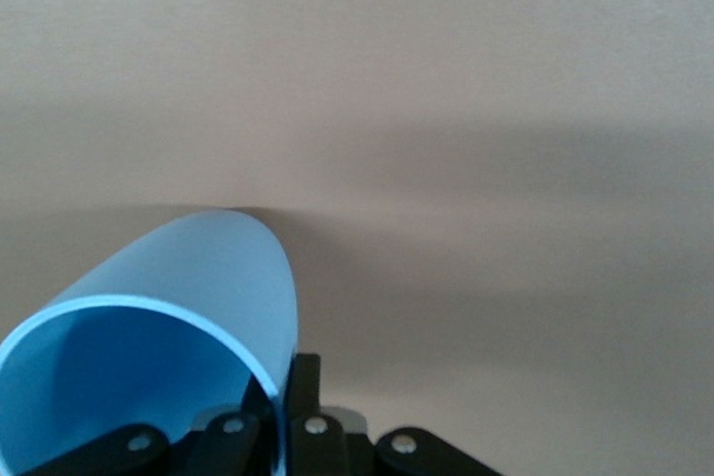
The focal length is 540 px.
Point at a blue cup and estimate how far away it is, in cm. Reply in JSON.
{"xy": [159, 338], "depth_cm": 19.6}
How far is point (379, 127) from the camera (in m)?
0.225
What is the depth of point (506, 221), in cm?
23.3
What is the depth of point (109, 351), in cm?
17.3
